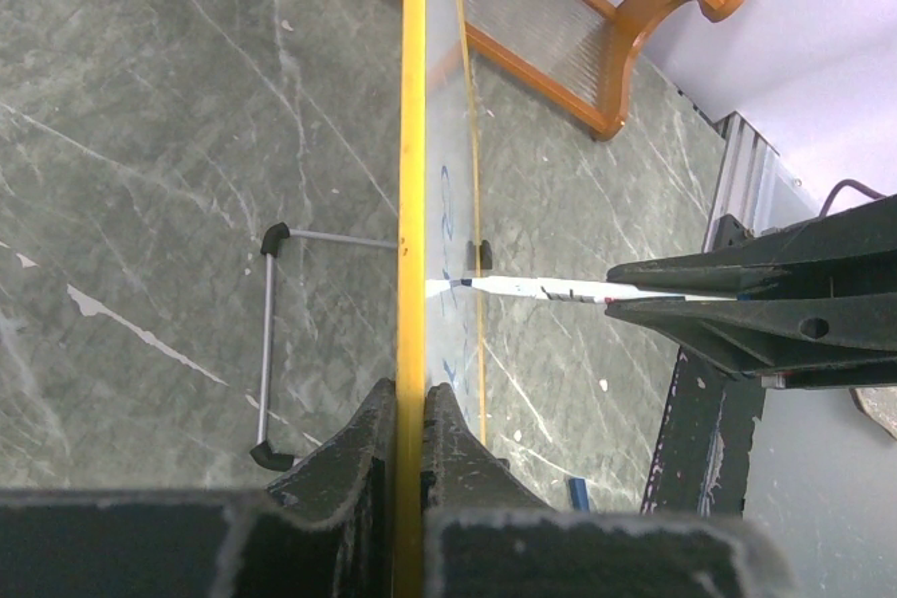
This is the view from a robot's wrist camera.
The white marker is positioned to the gripper's right.
From the lens, the white marker is about 26.4 centimeters away.
